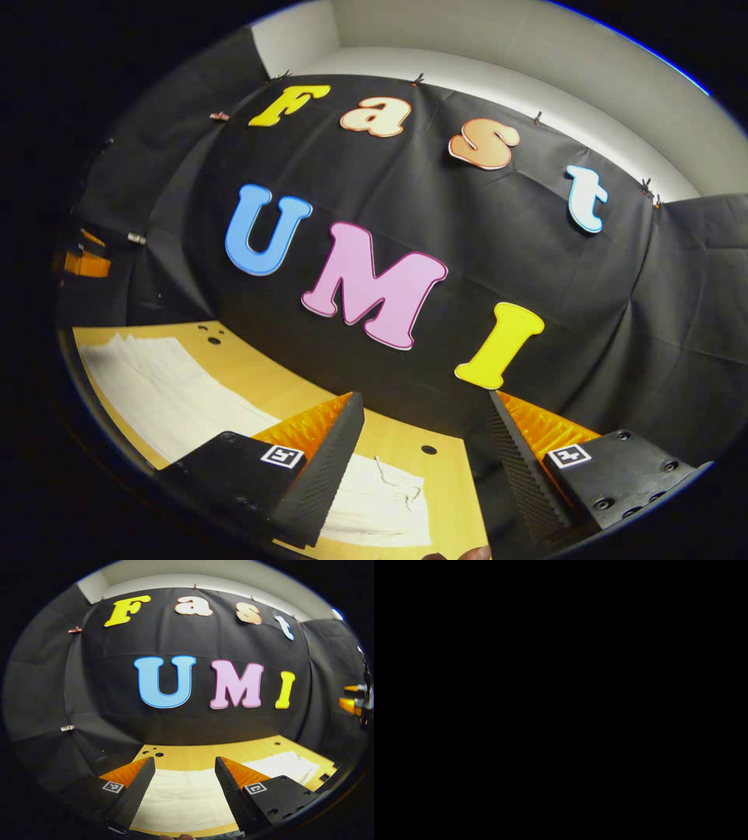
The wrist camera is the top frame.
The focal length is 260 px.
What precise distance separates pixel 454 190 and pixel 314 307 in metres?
0.609

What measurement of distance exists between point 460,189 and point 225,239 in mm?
892

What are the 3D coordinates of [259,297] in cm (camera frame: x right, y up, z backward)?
(-42.5, -6.8, -84.6)

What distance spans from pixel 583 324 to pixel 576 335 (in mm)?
49

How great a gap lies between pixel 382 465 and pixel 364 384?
0.332 m

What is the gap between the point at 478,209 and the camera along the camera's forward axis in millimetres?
681

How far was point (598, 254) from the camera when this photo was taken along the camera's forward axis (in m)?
0.608

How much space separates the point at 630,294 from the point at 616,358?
0.290m

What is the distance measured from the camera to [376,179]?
736mm

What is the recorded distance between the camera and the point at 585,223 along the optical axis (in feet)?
2.028

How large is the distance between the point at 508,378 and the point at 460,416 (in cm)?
22.9

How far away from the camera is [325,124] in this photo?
2.514 feet

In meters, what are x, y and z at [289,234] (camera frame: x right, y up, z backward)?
(-0.286, 0.171, -0.797)

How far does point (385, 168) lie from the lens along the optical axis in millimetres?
728

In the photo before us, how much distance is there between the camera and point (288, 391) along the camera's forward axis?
712 millimetres

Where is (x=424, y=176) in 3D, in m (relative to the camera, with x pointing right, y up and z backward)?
(0.141, 0.369, -0.711)

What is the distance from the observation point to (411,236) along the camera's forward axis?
0.720 meters

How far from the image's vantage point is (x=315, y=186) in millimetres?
778
